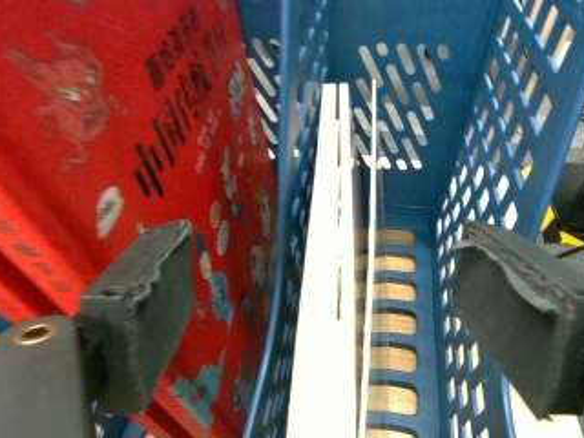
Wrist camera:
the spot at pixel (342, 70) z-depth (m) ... 0.232
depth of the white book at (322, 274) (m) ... 0.117
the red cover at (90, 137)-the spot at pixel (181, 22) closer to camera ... red cover at (90, 137)
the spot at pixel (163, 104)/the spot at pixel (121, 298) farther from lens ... spot at pixel (163, 104)
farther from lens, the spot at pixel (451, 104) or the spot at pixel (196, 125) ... spot at pixel (451, 104)
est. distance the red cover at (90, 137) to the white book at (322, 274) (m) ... 0.070
